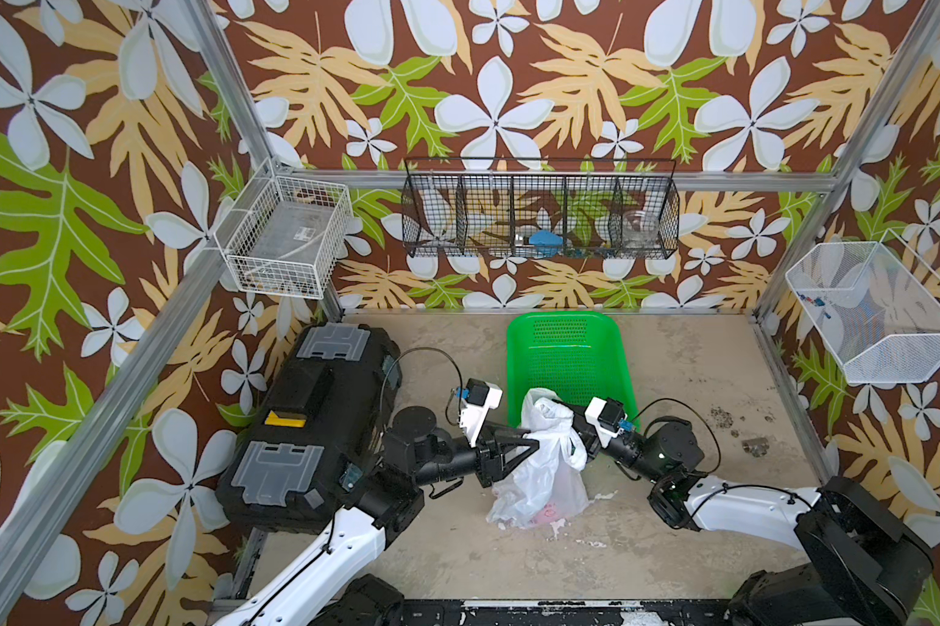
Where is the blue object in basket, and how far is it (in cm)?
(543, 241), 96.4 cm
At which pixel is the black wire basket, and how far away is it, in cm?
(498, 208), 99.8 cm
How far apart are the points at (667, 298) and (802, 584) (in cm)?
84.1
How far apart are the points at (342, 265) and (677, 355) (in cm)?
89.1
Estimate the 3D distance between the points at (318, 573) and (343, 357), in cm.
49.8
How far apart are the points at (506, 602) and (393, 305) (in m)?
0.82
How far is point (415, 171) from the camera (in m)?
0.94
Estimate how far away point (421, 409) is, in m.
0.60
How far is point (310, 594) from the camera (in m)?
0.47
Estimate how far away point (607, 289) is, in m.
1.22
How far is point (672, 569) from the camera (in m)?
0.83
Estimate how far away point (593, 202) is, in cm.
97.7
